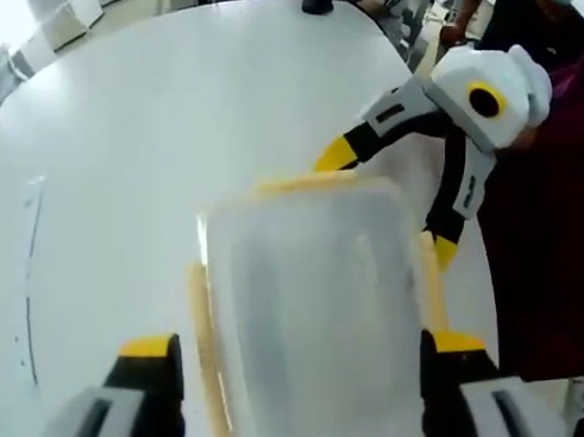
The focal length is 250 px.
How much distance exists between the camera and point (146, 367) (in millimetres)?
67

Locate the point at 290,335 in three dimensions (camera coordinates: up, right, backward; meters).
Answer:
(-0.097, -0.001, -0.193)

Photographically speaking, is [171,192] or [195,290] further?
[171,192]

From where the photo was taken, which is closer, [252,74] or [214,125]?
[214,125]

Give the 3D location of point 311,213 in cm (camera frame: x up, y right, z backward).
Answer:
(0.5, 1.8, -23.1)

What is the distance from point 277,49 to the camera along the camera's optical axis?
1.052 ft

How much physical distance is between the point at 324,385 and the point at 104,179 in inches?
12.51

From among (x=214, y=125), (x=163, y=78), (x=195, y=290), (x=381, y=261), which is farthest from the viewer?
(x=163, y=78)

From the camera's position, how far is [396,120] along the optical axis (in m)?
0.163

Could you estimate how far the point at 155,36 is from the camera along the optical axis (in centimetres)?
34.7

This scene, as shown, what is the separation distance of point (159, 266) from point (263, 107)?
0.207 meters

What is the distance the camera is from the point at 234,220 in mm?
225

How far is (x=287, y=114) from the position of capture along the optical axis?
0.271 m

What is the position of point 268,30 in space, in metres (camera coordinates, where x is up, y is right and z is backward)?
(0.327, -0.043, -0.344)

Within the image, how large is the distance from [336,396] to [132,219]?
256 mm

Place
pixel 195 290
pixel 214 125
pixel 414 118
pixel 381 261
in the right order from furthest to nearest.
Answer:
pixel 214 125
pixel 381 261
pixel 414 118
pixel 195 290

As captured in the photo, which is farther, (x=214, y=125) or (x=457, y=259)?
(x=214, y=125)

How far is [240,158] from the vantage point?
0.813 ft

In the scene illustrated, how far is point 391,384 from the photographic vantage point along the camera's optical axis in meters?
0.177

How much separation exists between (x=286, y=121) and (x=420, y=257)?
0.203m

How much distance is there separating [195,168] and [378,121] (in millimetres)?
181

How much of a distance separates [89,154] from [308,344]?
1.137 feet

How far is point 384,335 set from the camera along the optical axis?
19.4 cm
